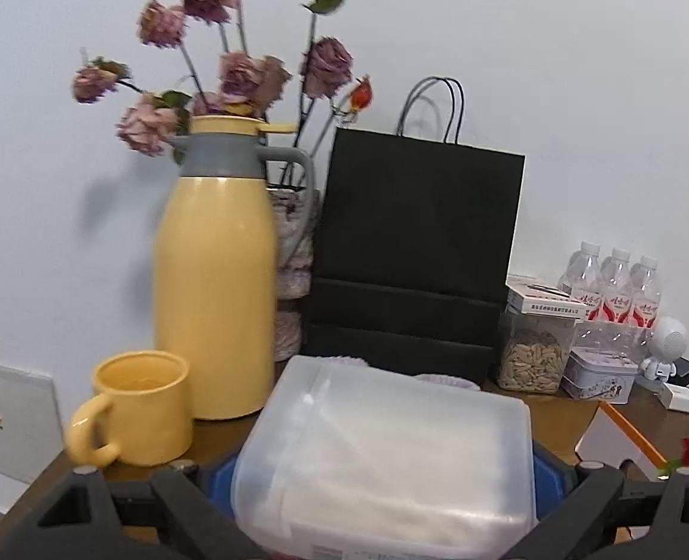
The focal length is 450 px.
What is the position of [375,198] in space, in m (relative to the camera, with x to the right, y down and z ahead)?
(0.039, -0.105, 0.569)

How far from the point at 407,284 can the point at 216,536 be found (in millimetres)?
529

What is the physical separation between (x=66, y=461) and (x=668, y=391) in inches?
32.63

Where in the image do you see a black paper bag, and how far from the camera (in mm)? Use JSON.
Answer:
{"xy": [417, 246], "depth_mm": 572}

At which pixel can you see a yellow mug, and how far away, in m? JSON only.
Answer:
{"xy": [142, 410], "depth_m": 0.341}

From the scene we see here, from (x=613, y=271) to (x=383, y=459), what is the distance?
0.692m

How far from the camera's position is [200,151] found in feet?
1.380

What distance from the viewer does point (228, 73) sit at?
1.466 ft

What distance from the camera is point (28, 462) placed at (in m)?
0.819

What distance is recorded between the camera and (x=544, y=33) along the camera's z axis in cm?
59.6

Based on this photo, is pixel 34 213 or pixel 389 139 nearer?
pixel 389 139

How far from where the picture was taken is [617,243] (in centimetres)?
65.4

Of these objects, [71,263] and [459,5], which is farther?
[71,263]

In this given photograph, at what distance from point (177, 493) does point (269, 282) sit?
38.9cm

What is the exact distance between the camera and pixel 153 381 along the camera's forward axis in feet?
1.356

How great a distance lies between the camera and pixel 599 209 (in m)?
0.647

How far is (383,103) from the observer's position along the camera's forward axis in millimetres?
643

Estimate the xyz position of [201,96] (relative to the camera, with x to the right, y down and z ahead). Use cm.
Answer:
(-18.8, -24.1, 52.3)

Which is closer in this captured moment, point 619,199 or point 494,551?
point 494,551

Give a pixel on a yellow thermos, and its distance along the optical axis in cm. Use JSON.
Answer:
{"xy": [217, 288], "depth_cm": 42.3}
